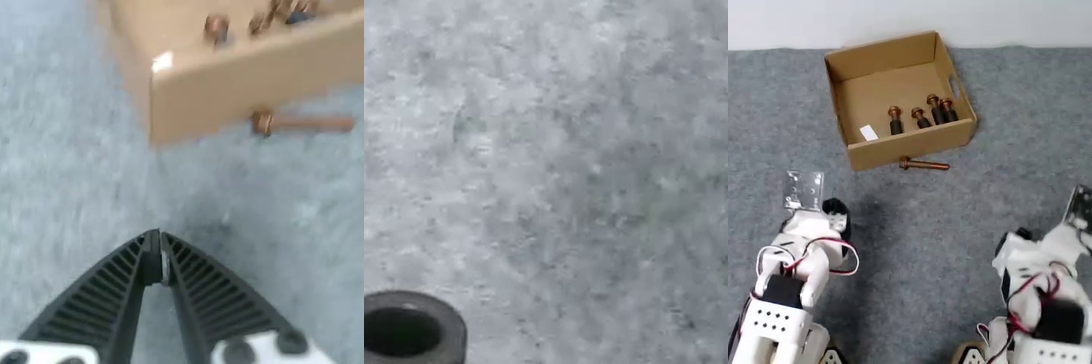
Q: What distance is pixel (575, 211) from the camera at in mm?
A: The camera is 228 mm from pixel (575, 211).
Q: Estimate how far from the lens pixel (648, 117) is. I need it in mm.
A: The camera is 234 mm from pixel (648, 117).
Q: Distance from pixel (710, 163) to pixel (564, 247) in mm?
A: About 45 mm.
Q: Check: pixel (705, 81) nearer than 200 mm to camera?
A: no
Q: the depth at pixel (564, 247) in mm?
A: It's roughly 225 mm from the lens.
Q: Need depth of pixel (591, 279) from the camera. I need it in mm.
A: Estimated at 222 mm.
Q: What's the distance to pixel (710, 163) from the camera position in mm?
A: 229 mm, roughly.
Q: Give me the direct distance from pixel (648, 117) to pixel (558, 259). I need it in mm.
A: My estimate is 46 mm.
